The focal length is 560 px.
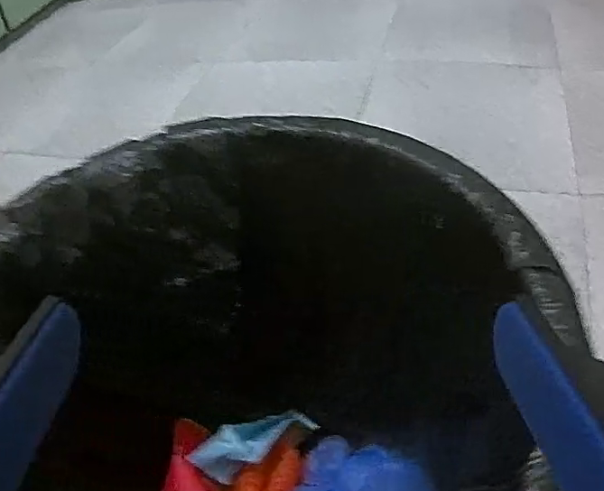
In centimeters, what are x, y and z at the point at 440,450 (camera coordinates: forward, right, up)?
(32.4, 8.5, -13.1)

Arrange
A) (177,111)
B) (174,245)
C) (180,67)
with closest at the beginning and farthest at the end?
1. (174,245)
2. (177,111)
3. (180,67)

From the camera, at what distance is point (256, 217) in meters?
0.364

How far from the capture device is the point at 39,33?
6.757ft

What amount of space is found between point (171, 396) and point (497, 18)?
1.490 meters

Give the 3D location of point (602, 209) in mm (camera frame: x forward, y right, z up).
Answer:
(918, 555, 48)

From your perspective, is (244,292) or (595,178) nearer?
(244,292)

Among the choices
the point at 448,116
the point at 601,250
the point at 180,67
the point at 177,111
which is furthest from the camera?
the point at 180,67

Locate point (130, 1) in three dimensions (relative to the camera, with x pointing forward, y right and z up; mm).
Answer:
(2117, -739, 1024)

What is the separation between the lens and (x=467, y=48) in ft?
4.527

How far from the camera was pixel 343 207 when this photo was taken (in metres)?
0.336

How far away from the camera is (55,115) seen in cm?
150.9

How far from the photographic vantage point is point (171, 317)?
1.233 ft

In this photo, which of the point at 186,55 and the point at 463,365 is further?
the point at 186,55

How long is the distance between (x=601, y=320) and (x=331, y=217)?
633 millimetres

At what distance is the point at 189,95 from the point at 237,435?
121.3 centimetres

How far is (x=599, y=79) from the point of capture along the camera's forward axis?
3.896ft

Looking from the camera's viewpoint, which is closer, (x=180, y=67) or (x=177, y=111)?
(x=177, y=111)

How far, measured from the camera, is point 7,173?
52.48 inches

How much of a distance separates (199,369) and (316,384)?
0.091 m

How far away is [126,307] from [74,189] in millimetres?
86

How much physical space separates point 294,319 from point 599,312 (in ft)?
1.987

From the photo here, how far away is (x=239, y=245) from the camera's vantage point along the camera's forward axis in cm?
37.6
